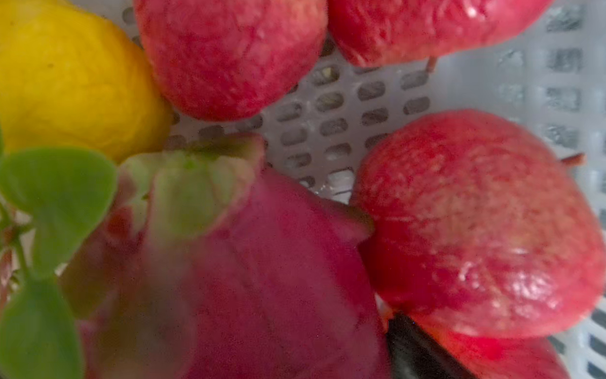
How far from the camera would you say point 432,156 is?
0.289ft

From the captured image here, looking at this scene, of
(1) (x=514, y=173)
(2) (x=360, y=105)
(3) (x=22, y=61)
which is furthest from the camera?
(2) (x=360, y=105)

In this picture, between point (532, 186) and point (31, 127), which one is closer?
point (31, 127)

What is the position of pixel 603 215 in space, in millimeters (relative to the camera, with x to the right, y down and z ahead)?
(77, 5, 108)

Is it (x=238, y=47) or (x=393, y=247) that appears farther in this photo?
(x=393, y=247)

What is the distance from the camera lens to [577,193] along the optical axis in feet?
0.303

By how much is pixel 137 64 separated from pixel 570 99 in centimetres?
11.6

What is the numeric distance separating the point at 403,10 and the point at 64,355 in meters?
0.091

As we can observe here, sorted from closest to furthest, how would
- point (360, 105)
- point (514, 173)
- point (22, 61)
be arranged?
1. point (22, 61)
2. point (514, 173)
3. point (360, 105)

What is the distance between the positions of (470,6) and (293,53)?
36 mm

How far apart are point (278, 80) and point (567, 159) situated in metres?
0.084

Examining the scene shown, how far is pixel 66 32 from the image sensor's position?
67mm

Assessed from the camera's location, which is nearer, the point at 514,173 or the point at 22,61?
the point at 22,61

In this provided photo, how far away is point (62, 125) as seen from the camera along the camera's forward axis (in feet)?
0.225

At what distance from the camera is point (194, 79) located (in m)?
0.073

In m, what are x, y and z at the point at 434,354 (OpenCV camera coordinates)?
(0.029, 0.036, 0.091)

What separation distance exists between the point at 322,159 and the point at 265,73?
0.062 meters

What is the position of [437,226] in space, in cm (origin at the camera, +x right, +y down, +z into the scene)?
(2.9, 0.7, 8.5)

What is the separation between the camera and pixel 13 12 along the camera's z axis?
6.3cm

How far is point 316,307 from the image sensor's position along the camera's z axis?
6.7 cm

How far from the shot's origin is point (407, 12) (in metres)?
0.073

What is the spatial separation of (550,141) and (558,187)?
0.028 m

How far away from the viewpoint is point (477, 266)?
0.278ft
